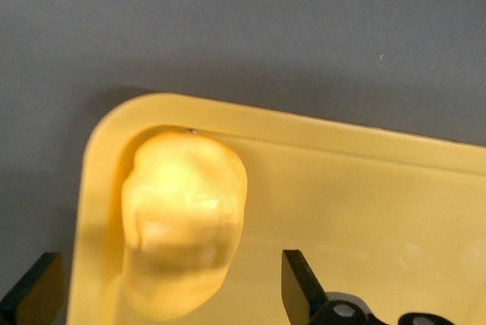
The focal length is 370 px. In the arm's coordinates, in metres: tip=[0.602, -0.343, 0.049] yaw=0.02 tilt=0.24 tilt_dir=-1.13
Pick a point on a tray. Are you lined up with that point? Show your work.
Tray: at (392, 214)
Where the gripper would land: (173, 275)
Offset right in the image ~ 0.131 m
Offset up in the image ~ -0.006 m, after correcting for the viewing angle (in raw pixels, the point is above the landing spot)
Image right, in the arm's axes = (cos(yaw), sin(yaw)) = (cos(0.02), sin(0.02)) = (1.000, 0.020)
Image up, in the arm's axes = (-sin(yaw), cos(yaw)) = (-0.020, 1.000)
Move = offset right * image right + offset up * image up = 0.131 * (1.000, 0.020) + (-0.006) * (-0.020, 1.000) = (0.131, -0.003) m
New position = tip + move = (0.602, -0.343) + (0.131, -0.003) = (0.733, -0.346) m
Length of the move = sqrt(0.131**2 + (-0.003)**2) = 0.131 m
Lined up (within 0.02 m)? 0.131 >= 0.02, so no
